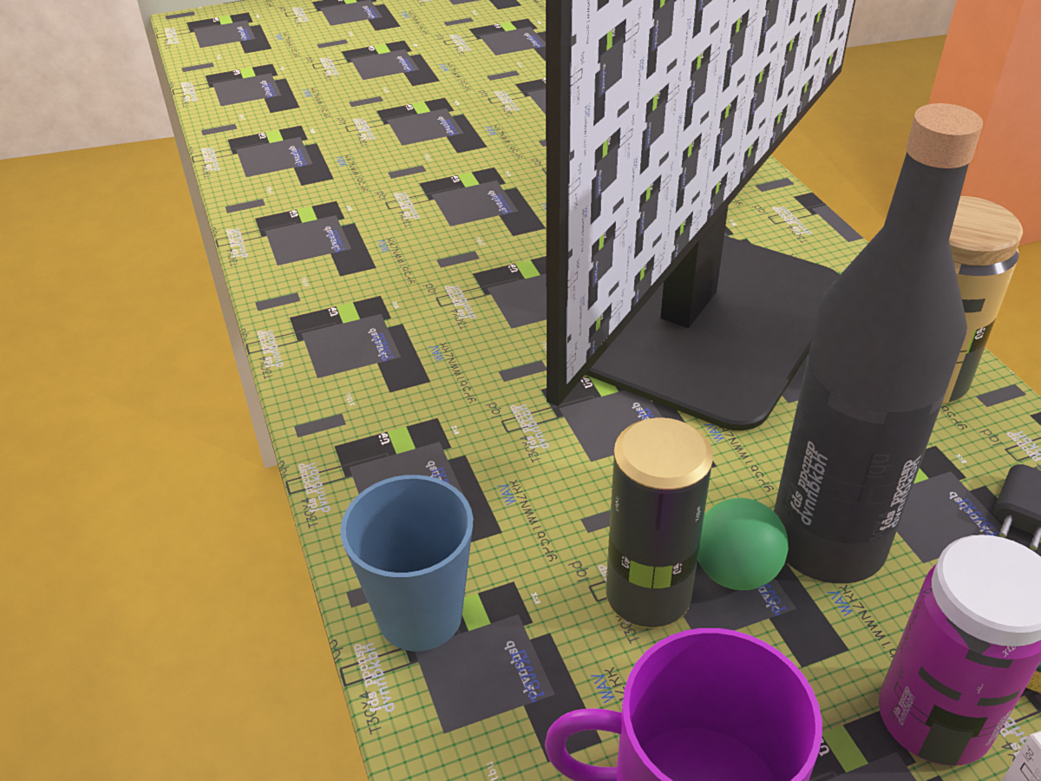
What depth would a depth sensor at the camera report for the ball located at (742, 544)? 61.3 centimeters
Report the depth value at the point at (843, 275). 54.7 centimeters
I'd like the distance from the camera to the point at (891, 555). 66.7 centimeters
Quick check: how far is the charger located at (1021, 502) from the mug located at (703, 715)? 27.1 centimeters
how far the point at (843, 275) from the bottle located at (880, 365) 5.2 centimeters
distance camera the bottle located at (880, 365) 53.2 centimeters
